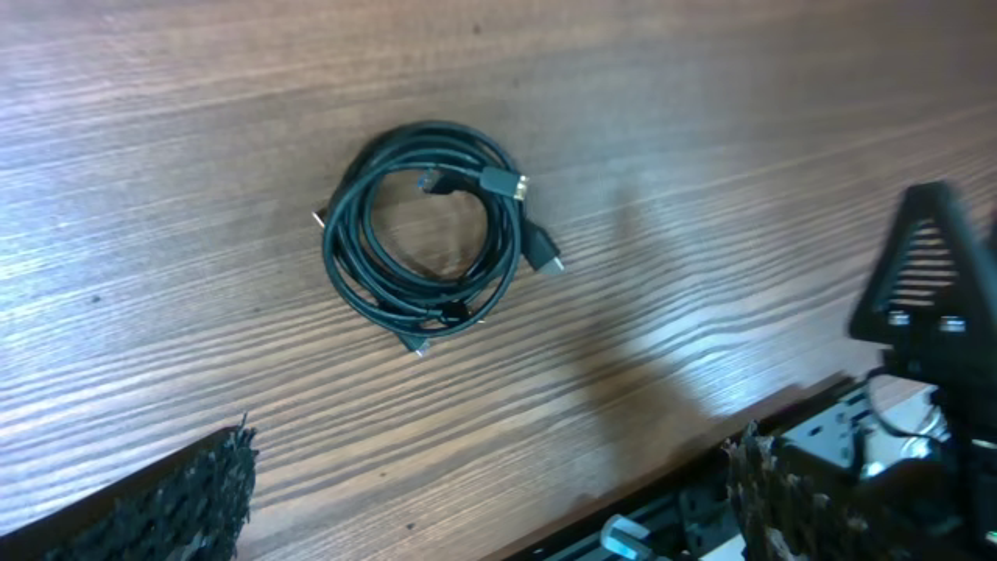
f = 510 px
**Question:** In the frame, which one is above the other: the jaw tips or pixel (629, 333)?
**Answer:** pixel (629, 333)

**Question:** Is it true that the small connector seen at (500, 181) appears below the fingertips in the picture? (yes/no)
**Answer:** no

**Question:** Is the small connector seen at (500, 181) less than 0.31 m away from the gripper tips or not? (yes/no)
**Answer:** yes

